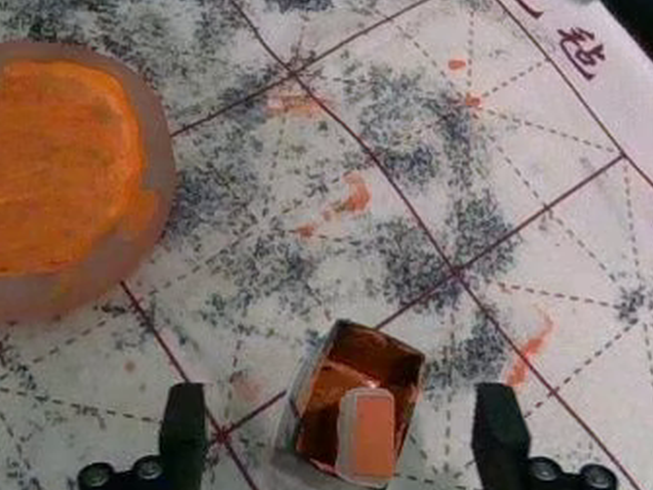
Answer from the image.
What's the physical length of the small orange-ended block?
0.020 m
How wide does the small orange-ended block measure?
0.012 m
The small orange-ended block — depth?
a) 0.165 m b) 0.049 m c) 0.090 m d) 0.027 m
a) 0.165 m
